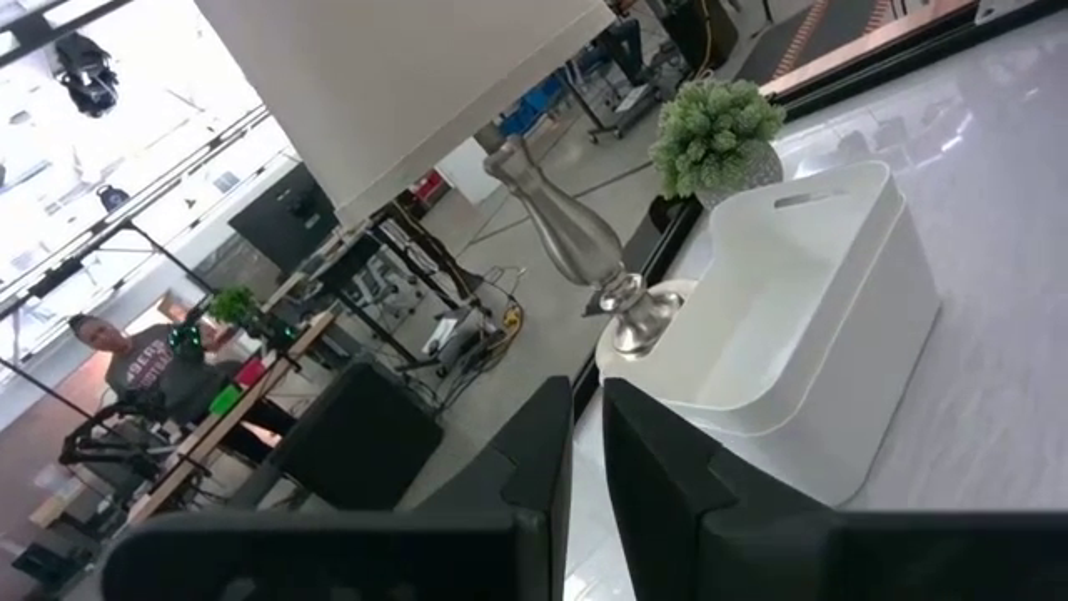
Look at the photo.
1. Planning a pinch grasp on the plant at x=721, y=119: how wide is it (cm)?
11.2
